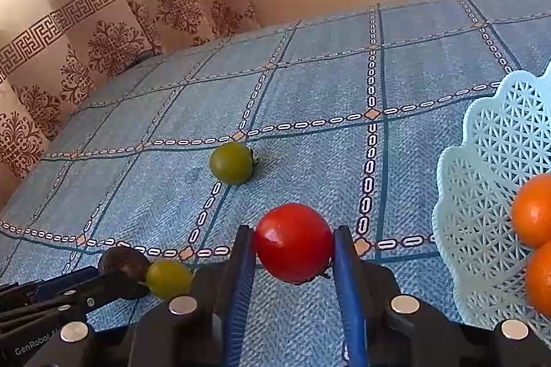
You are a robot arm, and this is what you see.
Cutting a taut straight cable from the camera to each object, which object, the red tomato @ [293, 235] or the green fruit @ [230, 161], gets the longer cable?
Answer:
The green fruit.
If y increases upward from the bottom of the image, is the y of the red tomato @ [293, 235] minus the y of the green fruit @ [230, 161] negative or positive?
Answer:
Negative.
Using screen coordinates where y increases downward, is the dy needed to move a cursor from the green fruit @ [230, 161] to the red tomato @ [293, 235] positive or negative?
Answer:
Positive.
